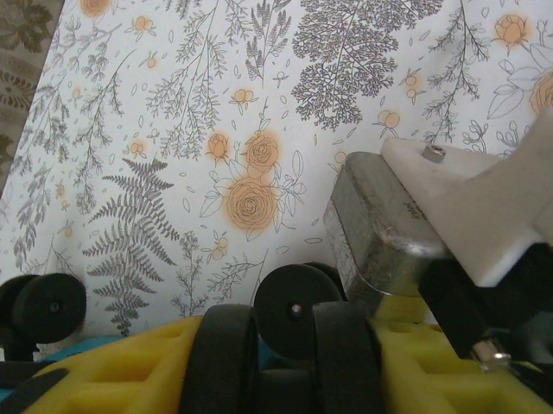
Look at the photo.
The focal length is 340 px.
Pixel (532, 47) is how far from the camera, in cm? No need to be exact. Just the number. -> 21
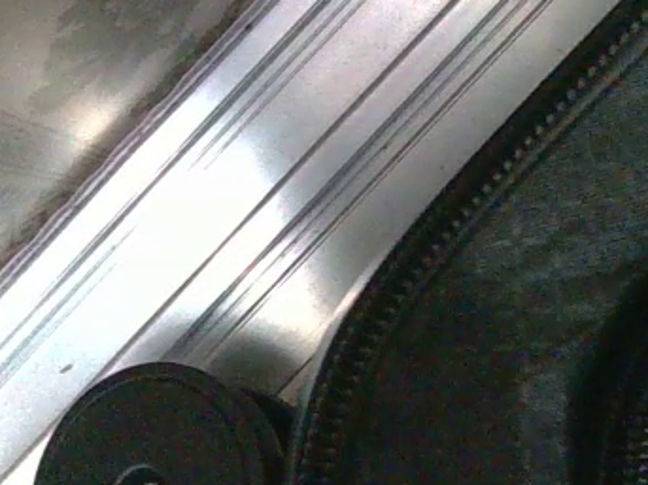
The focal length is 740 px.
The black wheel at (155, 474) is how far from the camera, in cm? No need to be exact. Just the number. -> 15
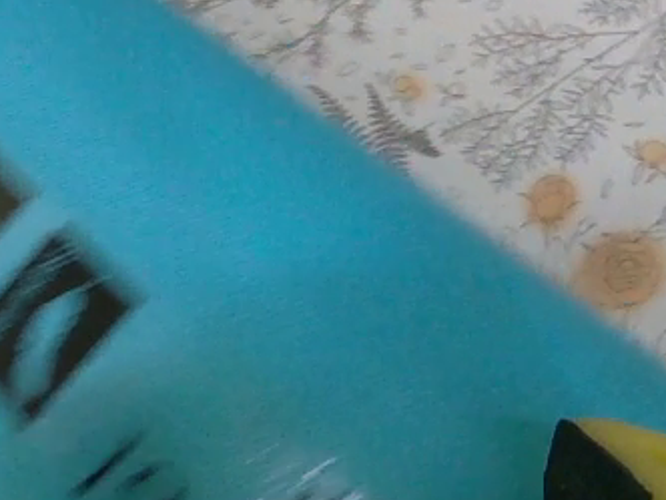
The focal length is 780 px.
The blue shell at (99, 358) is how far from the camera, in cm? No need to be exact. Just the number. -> 12
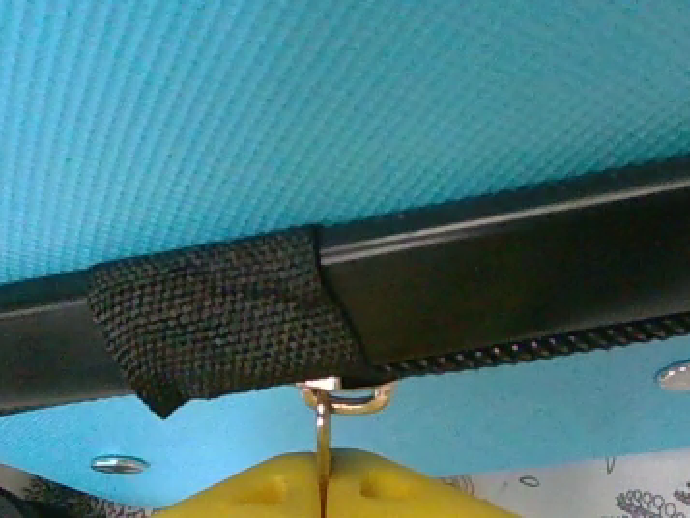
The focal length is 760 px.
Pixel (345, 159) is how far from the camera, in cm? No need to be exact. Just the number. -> 7
